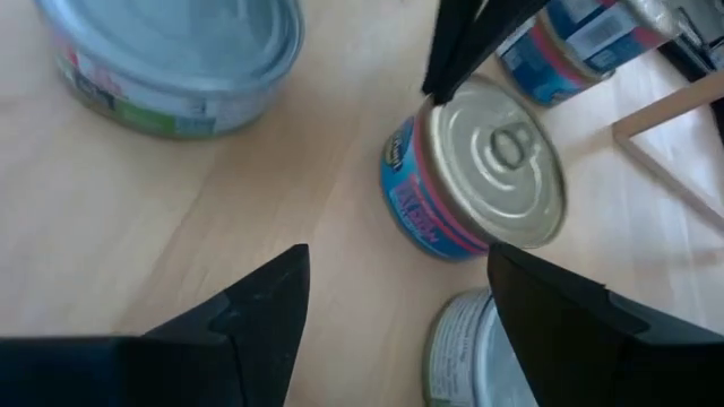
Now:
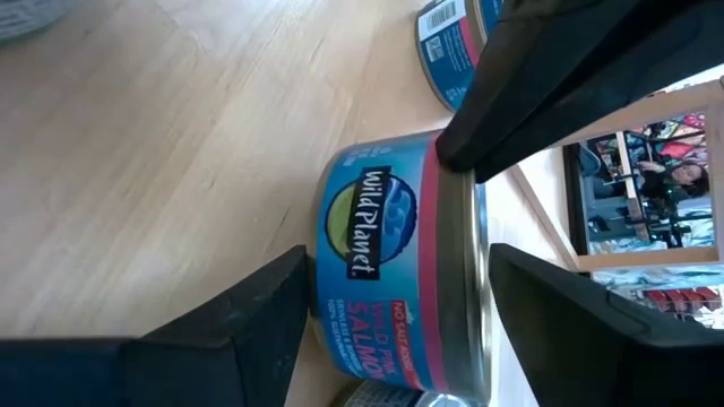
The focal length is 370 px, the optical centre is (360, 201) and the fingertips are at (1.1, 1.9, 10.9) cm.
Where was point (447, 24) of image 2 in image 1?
[519, 37]
